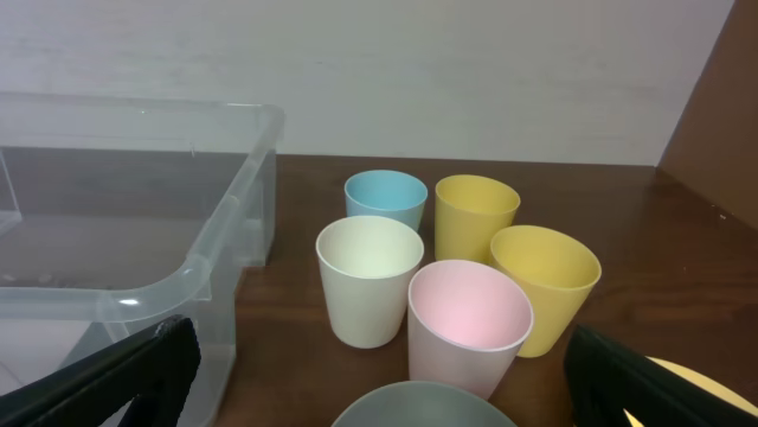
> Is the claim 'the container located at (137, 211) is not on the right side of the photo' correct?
Yes.
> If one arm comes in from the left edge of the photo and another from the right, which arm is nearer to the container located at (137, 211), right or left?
Left.
